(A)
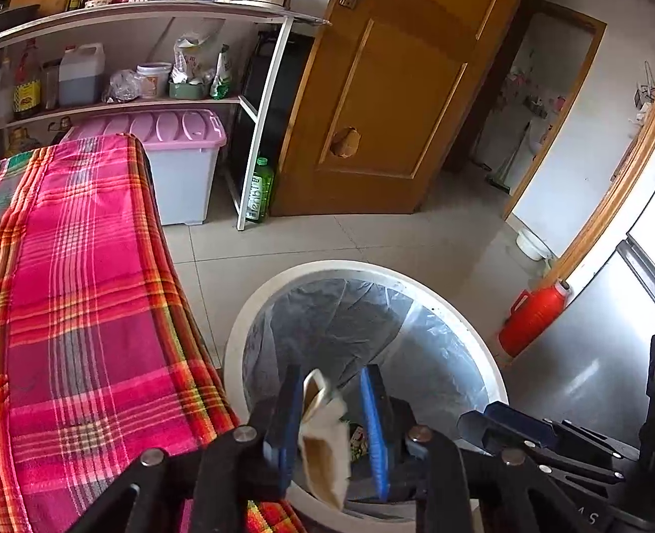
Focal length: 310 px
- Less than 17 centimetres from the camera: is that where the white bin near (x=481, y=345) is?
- no
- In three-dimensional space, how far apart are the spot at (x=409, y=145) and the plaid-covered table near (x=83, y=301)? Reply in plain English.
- It comes to 130.2 centimetres.
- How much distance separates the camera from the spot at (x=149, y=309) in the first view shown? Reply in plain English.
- I'd say 15.0 centimetres.
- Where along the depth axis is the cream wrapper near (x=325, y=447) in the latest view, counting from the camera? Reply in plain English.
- Roughly 11.3 centimetres from the viewpoint.
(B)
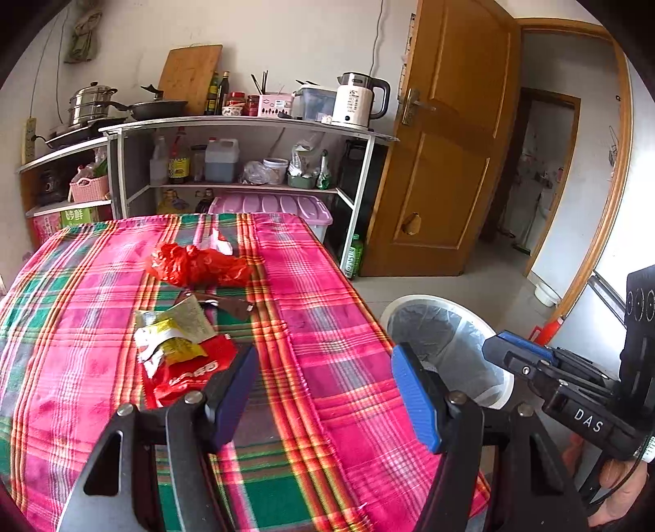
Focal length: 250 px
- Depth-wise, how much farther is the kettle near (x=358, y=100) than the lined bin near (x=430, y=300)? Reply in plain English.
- It's 32.6 centimetres deeper.
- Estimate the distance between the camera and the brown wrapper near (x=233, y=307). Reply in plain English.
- Its depth is about 25.7 centimetres.
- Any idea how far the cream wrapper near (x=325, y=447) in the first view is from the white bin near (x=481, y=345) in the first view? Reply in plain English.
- About 22.0 centimetres, straight-line.
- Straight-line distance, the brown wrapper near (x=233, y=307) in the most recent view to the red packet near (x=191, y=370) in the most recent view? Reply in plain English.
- I'd say 8.7 centimetres.
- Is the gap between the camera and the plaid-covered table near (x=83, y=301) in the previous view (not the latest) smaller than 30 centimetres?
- yes
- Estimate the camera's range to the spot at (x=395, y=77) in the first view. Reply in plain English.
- It's about 94.4 centimetres away.
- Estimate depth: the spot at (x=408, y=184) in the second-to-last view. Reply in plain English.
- Its depth is about 138.9 centimetres.
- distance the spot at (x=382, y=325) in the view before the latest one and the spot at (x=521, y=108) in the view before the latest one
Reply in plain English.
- Roughly 349.3 centimetres in a straight line.
